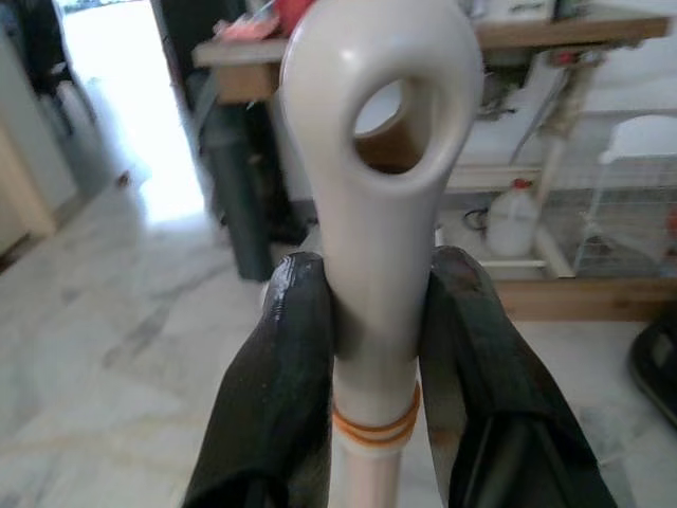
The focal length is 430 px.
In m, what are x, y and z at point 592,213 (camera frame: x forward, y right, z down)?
(1.082, 0.628, -0.095)

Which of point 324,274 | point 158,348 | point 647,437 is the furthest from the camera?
point 158,348

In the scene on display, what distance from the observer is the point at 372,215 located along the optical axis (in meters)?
0.068

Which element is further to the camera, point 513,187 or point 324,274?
point 513,187

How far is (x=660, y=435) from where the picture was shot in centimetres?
85.0

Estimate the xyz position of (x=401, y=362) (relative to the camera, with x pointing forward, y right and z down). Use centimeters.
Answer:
(9.2, 1.2, 2.4)

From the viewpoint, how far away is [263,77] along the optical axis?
0.951 metres

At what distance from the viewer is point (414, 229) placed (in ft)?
0.233

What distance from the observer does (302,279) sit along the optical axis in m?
0.079

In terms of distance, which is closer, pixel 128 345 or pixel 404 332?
pixel 404 332

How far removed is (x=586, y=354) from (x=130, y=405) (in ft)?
3.469

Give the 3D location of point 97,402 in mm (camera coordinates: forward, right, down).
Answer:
(984, -570, 351)

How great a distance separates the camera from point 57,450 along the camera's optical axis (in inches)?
35.52

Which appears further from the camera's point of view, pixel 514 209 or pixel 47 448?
pixel 514 209

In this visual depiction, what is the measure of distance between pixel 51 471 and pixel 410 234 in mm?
1102

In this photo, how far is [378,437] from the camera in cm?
10.6

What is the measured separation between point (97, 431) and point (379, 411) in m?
1.051

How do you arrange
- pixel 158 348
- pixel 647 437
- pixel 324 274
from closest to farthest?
pixel 324 274
pixel 647 437
pixel 158 348

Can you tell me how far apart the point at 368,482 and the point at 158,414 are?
3.206 ft

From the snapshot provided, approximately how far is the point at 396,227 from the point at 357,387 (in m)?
0.044

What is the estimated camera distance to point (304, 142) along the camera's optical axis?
0.067 meters

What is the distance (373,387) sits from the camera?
96mm
